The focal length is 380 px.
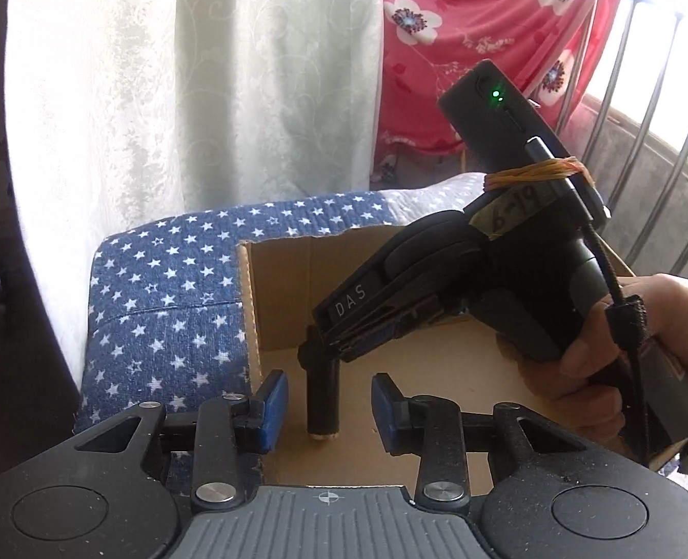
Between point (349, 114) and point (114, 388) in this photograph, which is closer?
point (114, 388)

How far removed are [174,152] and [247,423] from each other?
0.55m

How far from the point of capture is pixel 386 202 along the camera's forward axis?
0.51m

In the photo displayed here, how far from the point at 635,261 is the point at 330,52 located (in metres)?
1.06

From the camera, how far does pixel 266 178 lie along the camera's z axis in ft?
3.46

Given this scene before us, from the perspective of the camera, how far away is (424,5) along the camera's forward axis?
3.710ft

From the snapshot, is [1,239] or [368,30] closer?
[368,30]

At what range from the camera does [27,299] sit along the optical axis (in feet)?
2.92

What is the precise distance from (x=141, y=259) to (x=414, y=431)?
0.38 metres

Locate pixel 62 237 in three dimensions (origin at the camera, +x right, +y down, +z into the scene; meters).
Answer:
(-0.245, -0.039, 0.269)

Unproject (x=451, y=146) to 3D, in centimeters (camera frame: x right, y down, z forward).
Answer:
(39.5, -48.6, 130.8)

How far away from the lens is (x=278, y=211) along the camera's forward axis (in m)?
0.47

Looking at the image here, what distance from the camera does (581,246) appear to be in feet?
0.46

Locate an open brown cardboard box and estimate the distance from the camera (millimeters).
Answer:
[278,322], 299 millimeters

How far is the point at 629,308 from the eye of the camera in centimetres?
10.2

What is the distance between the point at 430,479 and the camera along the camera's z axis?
65 millimetres

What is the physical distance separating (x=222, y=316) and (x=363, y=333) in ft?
0.63

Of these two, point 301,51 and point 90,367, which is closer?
point 90,367
